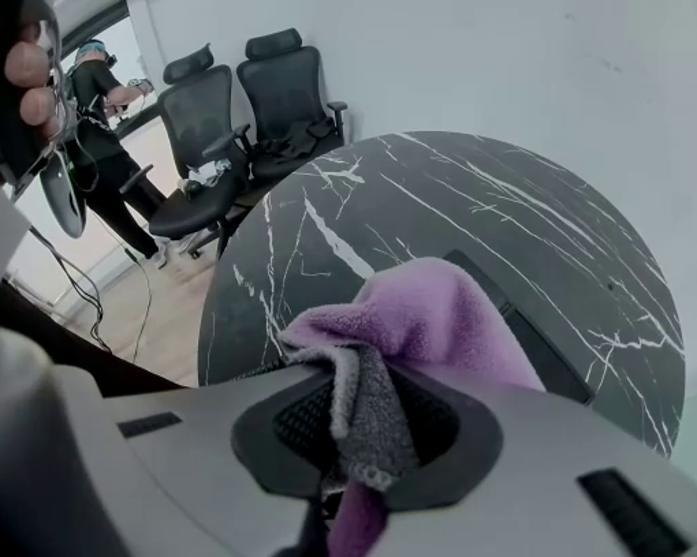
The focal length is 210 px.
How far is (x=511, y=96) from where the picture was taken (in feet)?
1.047

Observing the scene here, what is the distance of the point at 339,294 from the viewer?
0.731ft

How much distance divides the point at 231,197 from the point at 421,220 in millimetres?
978

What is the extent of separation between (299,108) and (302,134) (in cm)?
21.9

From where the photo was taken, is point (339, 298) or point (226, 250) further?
point (226, 250)

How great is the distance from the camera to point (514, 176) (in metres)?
0.295

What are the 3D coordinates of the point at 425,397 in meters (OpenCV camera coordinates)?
(0.029, 0.047, 0.072)

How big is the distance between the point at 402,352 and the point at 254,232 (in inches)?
10.70

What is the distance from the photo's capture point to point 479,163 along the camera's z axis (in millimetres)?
326

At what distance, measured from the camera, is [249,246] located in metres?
0.277

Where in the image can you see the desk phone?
[544, 347]

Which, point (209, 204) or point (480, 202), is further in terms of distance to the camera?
point (209, 204)

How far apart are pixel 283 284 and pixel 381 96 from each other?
0.973 metres

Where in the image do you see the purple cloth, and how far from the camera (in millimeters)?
(427,318), 100 millimeters

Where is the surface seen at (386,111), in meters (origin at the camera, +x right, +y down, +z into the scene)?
(0.157, -0.759, 0.753)

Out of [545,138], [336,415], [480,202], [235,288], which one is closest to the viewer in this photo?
[336,415]

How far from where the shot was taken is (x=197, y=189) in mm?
888

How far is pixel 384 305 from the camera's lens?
101 mm

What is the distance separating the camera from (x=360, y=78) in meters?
0.741
